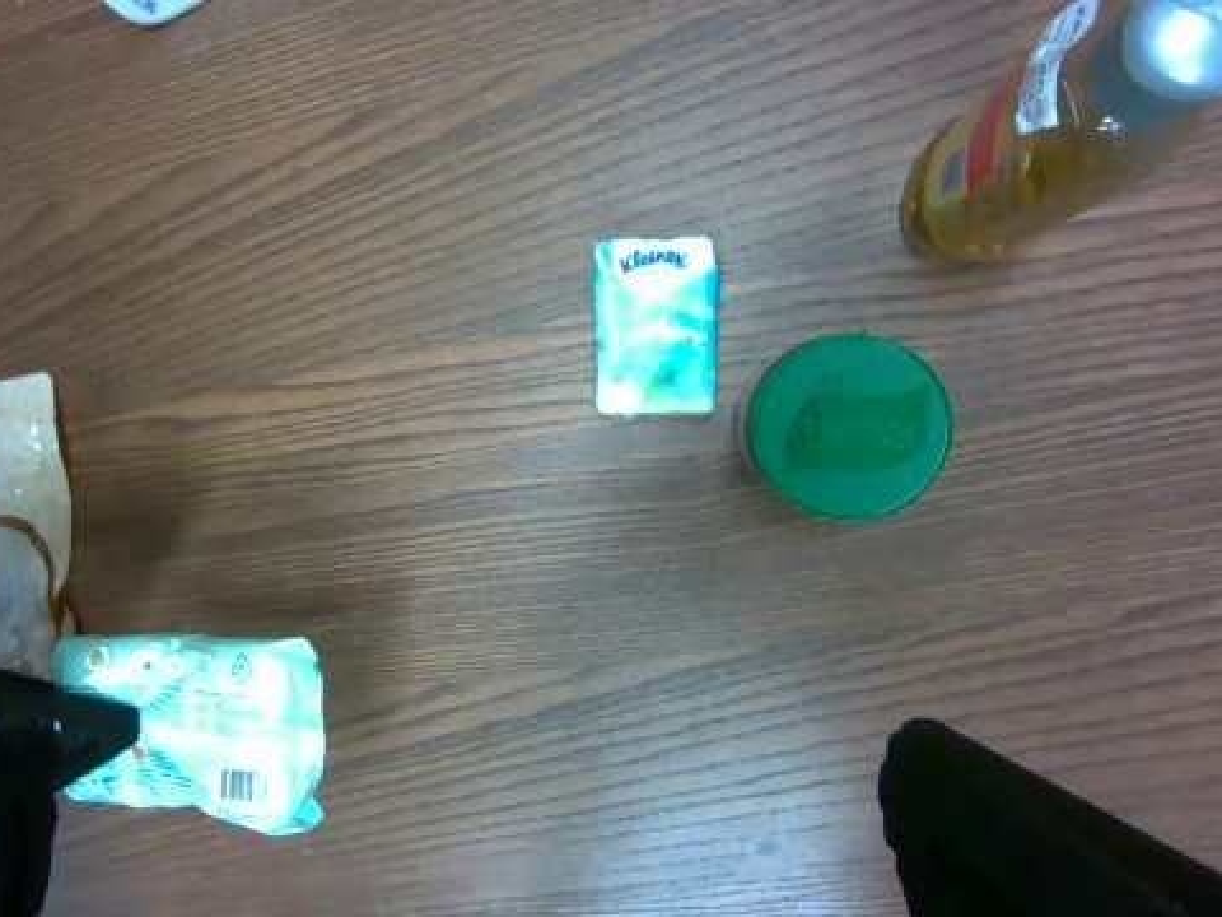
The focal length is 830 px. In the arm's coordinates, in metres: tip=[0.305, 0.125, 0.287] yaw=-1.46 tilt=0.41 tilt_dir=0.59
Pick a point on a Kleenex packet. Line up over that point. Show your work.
Kleenex packet: pixel (658, 281)
Going straight down, the gripper lands at: (615, 487)
Error right in the image ≈ 0.017 m
Error up in the image ≈ 0.091 m
Image right, in the arm's axes = (cos(yaw), sin(yaw)) = (cos(-1.46), sin(-1.46)) = (0.111, -0.994)
Image up, in the arm's axes = (-sin(yaw), cos(yaw)) = (0.994, 0.111)
Move = error right × image right + error up × image up = 0.017 × (0.111, -0.994) + 0.091 × (0.994, 0.111) = (0.092, -0.007) m
Target = tip + move = (0.305, 0.125) + (0.092, -0.007) = (0.397, 0.118) m
Length of the move = √(0.092² + (-0.007)²) = 0.092 m
Lined up already (within 0.02 m)? 0.092 ≥ 0.02, so no
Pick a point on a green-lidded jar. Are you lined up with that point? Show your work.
Green-lidded jar: pixel (843, 416)
Going straight down, the gripper lands at: (615, 487)
Error right in the image ≈ 0.081 m
Error up in the image ≈ 0.035 m
Image right, in the arm's axes = (cos(yaw), sin(yaw)) = (cos(-1.46), sin(-1.46)) = (0.111, -0.994)
Image up, in the arm's axes = (-sin(yaw), cos(yaw)) = (0.994, 0.111)
Move = error right × image right + error up × image up = 0.081 × (0.111, -0.994) + 0.035 × (0.994, 0.111) = (0.044, -0.077) m
Target = tip + move = (0.305, 0.125) + (0.044, -0.077) = (0.349, 0.048) m
Length of the move = √(0.044² + (-0.077)²) = 0.089 m
Lined up (within 0.02 m)? 0.089 ≥ 0.02, so no
